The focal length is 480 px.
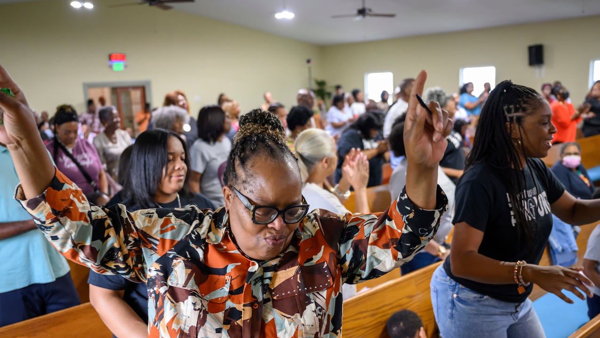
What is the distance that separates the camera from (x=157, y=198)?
6.25 ft

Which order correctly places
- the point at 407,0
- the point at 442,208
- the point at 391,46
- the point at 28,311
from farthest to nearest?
the point at 391,46 > the point at 407,0 > the point at 28,311 > the point at 442,208

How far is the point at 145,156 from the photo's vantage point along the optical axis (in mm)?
1872

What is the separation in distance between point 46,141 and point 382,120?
309 cm

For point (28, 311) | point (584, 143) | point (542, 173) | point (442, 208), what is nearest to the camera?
point (442, 208)

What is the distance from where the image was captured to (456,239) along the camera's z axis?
5.17 ft

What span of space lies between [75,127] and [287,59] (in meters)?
13.3

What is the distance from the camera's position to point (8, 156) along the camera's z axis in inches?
83.7

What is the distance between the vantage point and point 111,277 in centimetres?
148

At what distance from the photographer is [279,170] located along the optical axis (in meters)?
1.01

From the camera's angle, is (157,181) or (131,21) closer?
(157,181)

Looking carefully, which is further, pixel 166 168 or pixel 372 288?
pixel 372 288

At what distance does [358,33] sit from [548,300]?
42.4ft

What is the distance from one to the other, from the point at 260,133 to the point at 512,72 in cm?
1390

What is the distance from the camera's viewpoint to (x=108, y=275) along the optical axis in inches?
58.7

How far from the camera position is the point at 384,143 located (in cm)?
416

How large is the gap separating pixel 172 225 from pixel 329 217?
353 mm

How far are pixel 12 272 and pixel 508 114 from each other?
2.19 metres

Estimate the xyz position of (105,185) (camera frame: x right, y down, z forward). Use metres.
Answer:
(-1.51, 0.13, 3.73)

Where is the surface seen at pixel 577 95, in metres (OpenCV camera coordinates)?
(7.14, -1.90, 12.41)

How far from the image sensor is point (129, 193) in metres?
1.85

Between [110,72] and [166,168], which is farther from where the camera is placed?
[110,72]

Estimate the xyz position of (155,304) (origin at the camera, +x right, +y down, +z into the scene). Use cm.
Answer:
(-30, 28, 100)
